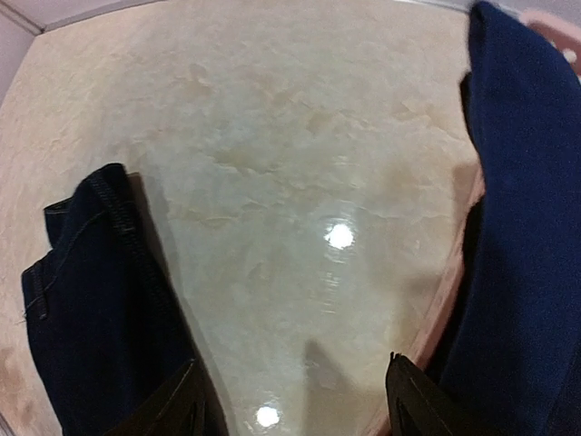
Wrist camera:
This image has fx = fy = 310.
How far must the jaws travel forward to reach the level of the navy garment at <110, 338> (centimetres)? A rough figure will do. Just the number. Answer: 7
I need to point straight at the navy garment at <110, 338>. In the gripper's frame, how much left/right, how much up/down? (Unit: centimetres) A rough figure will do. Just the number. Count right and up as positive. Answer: -13, -7
